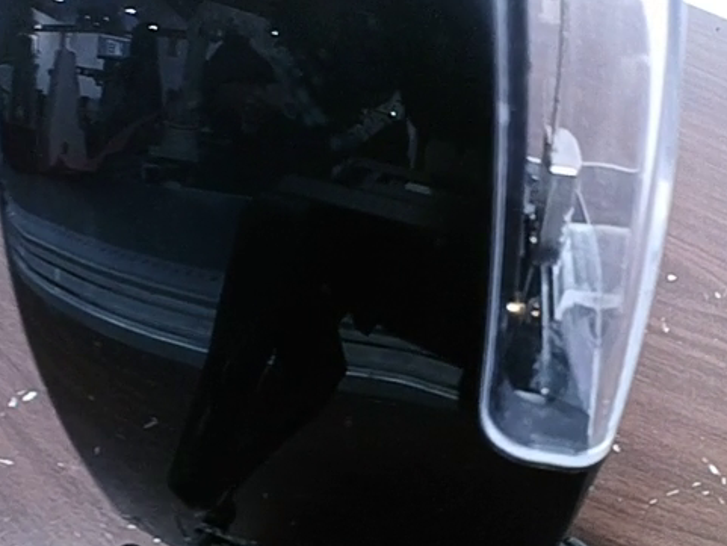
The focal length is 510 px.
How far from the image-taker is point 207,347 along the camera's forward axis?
6.2cm

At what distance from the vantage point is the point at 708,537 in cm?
11.0

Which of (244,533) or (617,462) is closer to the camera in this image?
(244,533)

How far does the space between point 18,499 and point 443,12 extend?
0.526 ft

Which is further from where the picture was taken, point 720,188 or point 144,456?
point 720,188

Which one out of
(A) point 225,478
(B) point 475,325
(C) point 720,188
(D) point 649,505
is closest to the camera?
(B) point 475,325

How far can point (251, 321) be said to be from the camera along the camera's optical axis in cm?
5.9

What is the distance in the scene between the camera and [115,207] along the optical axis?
0.06 metres

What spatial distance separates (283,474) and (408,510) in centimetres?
1.9

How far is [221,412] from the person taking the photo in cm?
6.7

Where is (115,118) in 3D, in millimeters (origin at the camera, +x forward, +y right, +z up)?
(53, -28, 18)

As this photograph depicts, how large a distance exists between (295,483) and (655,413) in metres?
0.12

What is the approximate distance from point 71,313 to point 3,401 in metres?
0.11

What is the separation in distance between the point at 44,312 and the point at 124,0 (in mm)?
48

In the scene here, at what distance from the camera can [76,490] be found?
0.12 meters

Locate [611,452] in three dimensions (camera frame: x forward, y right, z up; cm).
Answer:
(13.0, 7.2, -5.1)

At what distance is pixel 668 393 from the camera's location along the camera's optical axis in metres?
0.14

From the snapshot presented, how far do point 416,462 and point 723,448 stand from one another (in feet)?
0.42

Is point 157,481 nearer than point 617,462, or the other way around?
point 157,481

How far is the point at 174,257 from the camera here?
0.192 feet

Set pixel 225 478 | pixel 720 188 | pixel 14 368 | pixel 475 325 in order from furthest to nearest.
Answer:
pixel 720 188 > pixel 14 368 > pixel 225 478 > pixel 475 325

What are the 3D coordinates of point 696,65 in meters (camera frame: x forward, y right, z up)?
(0.299, 0.241, 0.152)

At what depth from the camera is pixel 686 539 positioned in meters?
0.11
